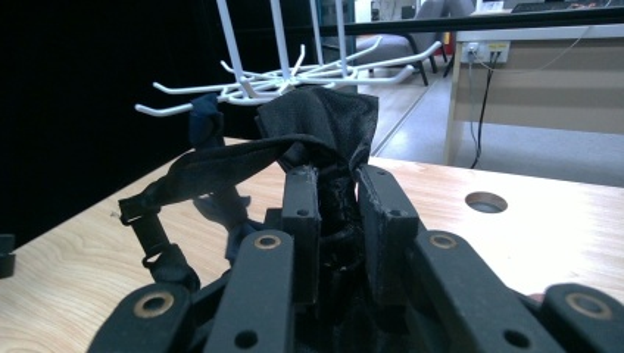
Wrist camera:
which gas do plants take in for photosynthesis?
Carbon dioxide
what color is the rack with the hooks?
The rack is white.
What's the z-distance of the pinched fabric at (324, 133) from the camera in inches?
4.4
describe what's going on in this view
A black gripper is holding a piece of black fabric with a strap and buckles over a light wood table. Behind it is a white rack with curved hooks, with something dark blue hanging from it. An office area with a chair, a desk and a wall socket is visible in the background.
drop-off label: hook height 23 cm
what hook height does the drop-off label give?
The label gives a hook height of 23 cm.
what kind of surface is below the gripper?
It's a light wood-grain tabletop.
